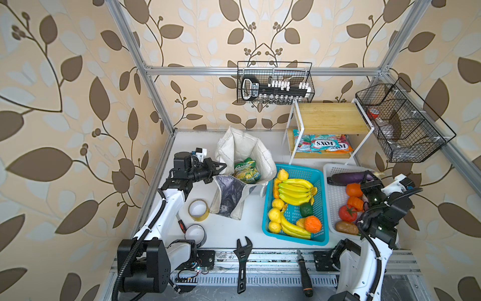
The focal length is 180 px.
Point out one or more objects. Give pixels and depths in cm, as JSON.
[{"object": "white canvas tote bag", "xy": [251, 166], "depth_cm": 91.2}, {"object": "black tape roll", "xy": [199, 245], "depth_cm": 79.7}, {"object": "black orange screwdriver", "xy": [306, 281], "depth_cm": 69.5}, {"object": "yellow tape roll", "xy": [203, 218], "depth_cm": 87.8}, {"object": "green avocado", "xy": [306, 210], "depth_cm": 82.8}, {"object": "teal plastic basket", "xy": [314, 174], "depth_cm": 91.2}]
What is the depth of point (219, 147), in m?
0.839
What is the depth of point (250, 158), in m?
1.005
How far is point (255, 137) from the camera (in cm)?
83.1
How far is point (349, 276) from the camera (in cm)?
55.6
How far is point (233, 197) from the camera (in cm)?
80.8
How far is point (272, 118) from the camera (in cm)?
119.8
